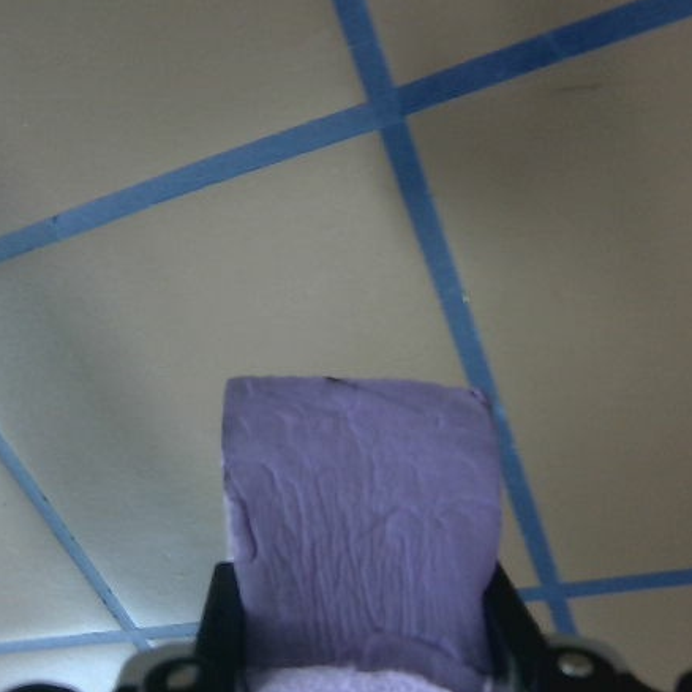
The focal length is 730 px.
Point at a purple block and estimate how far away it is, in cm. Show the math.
Position in the image: (362, 485)
Opposite edges: (354, 664), (365, 380)
Size in pixels = √((365 − 354)² + (664 − 380)²) = 284 px
Real size ≈ 5.2 cm
Depth = focal length × real size ÷ size in pixels = 730 × 5.2 ÷ 284 = 13.4 cm
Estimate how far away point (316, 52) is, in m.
0.242
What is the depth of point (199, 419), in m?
0.335
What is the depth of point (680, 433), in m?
0.288
